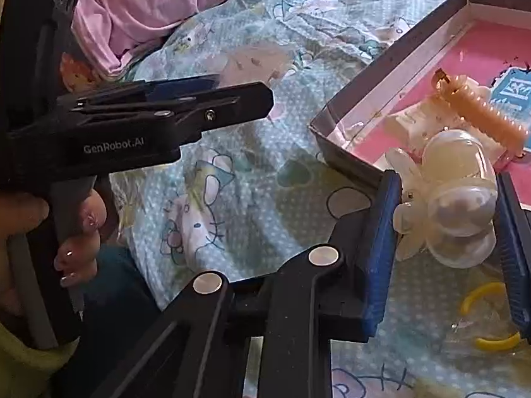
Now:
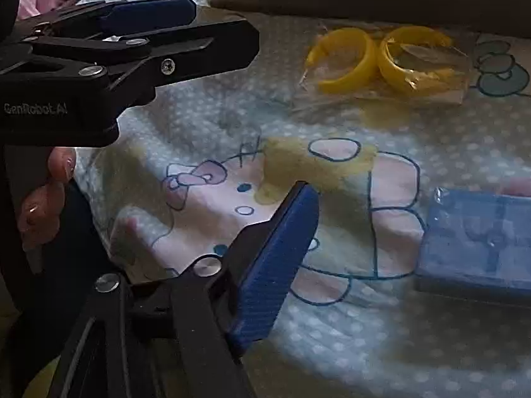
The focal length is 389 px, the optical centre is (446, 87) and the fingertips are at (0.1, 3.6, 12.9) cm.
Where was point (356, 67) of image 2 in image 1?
[513, 335]
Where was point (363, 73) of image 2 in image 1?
[519, 339]
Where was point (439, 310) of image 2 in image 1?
out of view
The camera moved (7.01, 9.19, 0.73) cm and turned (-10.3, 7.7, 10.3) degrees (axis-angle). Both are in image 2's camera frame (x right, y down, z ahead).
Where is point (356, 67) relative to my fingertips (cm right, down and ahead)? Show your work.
Same point in image 1: (513, 335)
Lens distortion: too large to triangulate
Depth ≈ 17.3 cm
Right of the camera = (x - centre x) × depth / focal length = (356 - 446) × 17.3 / 389 = -4.0 cm
Down from the camera = (y - centre y) × depth / focal length = (67 - 87) × 17.3 / 389 = -0.9 cm
From the fingertips = (right, down, depth) - fingertips = (-4.0, -0.9, 17.3) - (0.1, 3.6, 12.9) = (-4.1, -4.5, 4.4) cm
Would closing now pinch that exact spot? no
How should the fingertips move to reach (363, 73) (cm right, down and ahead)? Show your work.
Same point in image 1: (519, 339)
Lens distortion: too large to triangulate
Depth ≈ 17.3 cm
Right of the camera = (x - centre x) × depth / focal length = (363 - 446) × 17.3 / 389 = -3.7 cm
Down from the camera = (y - centre y) × depth / focal length = (73 - 87) × 17.3 / 389 = -0.6 cm
From the fingertips = (right, down, depth) - fingertips = (-3.7, -0.6, 17.3) - (0.1, 3.6, 12.9) = (-3.8, -4.2, 4.4) cm
Would closing now pinch that exact spot? no
